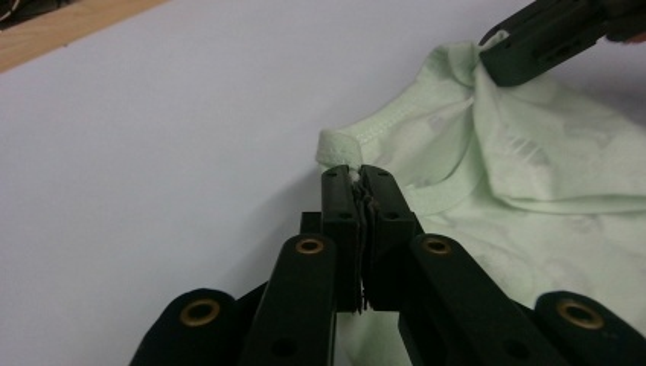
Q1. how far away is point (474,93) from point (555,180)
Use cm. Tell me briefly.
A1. The Euclidean distance from point (555,180) to point (474,93) measures 5 centimetres.

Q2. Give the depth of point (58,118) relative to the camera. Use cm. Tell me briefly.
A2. Point (58,118) sits 19 centimetres from the camera.

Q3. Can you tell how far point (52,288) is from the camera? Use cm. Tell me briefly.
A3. Relative to the camera, point (52,288) sits at a depth of 14 centimetres.

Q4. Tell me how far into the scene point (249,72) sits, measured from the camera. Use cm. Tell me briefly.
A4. From where the picture was taken, point (249,72) is about 21 centimetres away.

